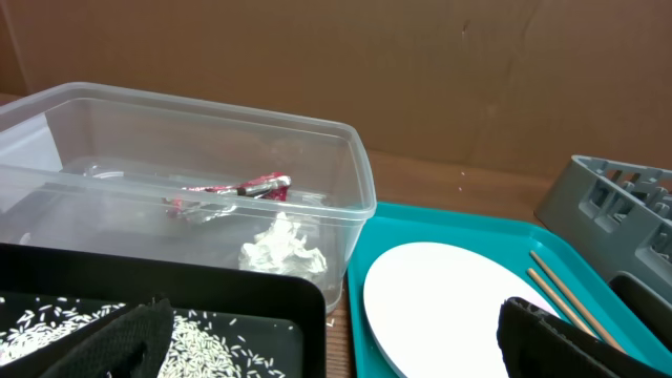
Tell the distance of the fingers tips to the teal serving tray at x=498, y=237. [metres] 0.418 m
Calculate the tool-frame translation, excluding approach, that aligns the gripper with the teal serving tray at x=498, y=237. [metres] right by 0.214 m; down by 0.184 m
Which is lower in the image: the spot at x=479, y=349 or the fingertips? the spot at x=479, y=349
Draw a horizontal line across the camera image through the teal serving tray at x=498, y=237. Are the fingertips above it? no
